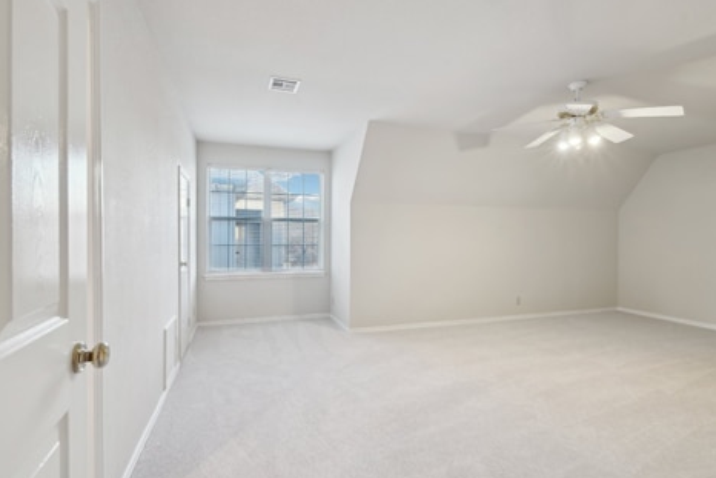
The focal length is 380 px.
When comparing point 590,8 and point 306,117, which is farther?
point 306,117

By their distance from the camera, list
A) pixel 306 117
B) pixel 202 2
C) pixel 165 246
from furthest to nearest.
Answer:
pixel 306 117, pixel 165 246, pixel 202 2

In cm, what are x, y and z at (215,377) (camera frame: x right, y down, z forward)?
(-123, 118, 329)

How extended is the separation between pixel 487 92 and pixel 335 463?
9.79ft

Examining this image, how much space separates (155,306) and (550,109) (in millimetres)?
3760

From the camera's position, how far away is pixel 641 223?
5883 mm

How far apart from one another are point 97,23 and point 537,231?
5737 mm

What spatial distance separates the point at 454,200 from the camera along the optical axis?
515 cm

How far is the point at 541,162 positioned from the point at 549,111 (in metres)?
1.48

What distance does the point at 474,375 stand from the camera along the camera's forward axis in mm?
3392

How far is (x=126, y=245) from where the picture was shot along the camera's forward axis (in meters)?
1.90

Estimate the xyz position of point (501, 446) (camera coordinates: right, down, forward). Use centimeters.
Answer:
(86, 124, 231)

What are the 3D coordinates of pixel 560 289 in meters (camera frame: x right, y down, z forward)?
(3.12, 0.77, 5.88)

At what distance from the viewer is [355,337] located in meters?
4.51

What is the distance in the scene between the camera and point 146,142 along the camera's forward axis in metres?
2.23

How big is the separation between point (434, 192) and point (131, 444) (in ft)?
13.2

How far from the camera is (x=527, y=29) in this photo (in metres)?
2.20

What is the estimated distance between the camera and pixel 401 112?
373 cm

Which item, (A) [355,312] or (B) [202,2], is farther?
(A) [355,312]

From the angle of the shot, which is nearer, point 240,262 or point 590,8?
point 590,8

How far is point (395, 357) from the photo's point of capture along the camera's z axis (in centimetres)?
385

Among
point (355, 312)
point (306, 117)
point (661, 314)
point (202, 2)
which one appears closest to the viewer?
point (202, 2)

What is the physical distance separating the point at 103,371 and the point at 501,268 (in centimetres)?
504
